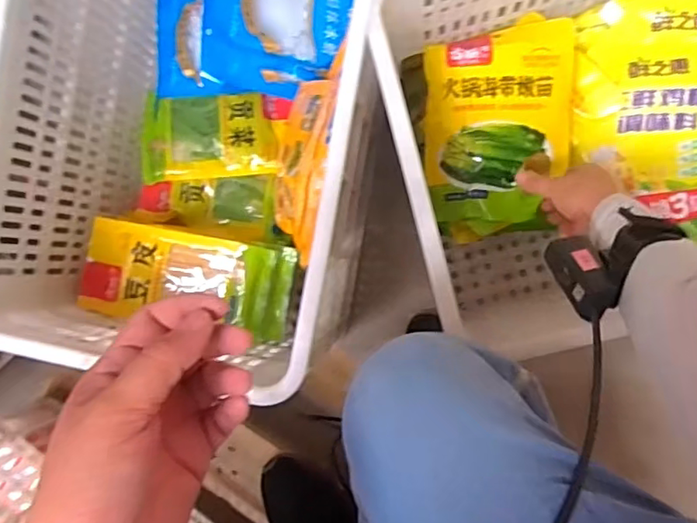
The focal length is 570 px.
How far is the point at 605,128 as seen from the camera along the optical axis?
2.118 feet

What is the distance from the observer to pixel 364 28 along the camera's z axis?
1.638ft

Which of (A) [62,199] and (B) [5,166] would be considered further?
(A) [62,199]

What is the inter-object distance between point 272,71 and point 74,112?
239 mm

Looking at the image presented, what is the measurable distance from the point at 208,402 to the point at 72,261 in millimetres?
503

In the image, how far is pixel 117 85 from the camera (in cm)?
73.1

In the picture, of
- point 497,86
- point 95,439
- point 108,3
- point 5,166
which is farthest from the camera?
point 108,3

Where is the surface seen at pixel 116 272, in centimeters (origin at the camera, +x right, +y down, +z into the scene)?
(-28.4, 1.4, 70.3)

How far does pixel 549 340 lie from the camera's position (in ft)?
1.627

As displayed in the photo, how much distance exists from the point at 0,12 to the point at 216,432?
0.483 m

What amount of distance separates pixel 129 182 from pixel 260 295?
10.96 inches

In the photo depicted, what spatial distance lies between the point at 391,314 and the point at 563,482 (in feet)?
1.739

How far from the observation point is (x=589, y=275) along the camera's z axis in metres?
0.413

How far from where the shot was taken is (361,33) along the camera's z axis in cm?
50.0

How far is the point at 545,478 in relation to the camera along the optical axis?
0.950 feet

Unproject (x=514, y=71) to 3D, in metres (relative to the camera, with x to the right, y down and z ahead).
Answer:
(0.182, -0.208, 0.627)

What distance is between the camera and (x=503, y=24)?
64.7 centimetres

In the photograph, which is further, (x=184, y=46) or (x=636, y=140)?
(x=184, y=46)

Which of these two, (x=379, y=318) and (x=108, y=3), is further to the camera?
(x=379, y=318)

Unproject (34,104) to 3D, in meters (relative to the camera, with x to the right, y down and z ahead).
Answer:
(-0.326, -0.163, 0.596)

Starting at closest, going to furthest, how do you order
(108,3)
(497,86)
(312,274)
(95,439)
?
1. (95,439)
2. (312,274)
3. (497,86)
4. (108,3)

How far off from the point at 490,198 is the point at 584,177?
132 millimetres

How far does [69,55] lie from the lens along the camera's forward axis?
2.088 feet
